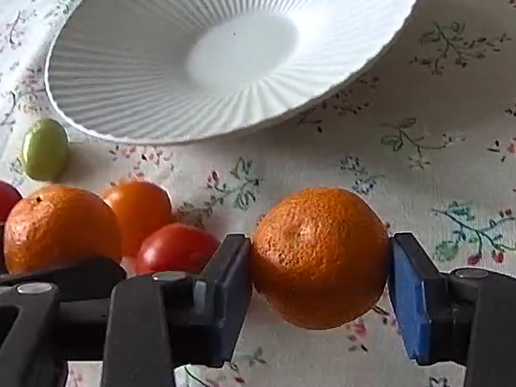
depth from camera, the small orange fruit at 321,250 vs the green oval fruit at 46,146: closer
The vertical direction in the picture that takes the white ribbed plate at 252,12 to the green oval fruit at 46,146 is down.
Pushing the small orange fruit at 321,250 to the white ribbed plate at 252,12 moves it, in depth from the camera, farther
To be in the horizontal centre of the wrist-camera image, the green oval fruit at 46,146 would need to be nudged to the right.
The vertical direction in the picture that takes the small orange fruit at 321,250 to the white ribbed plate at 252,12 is up.
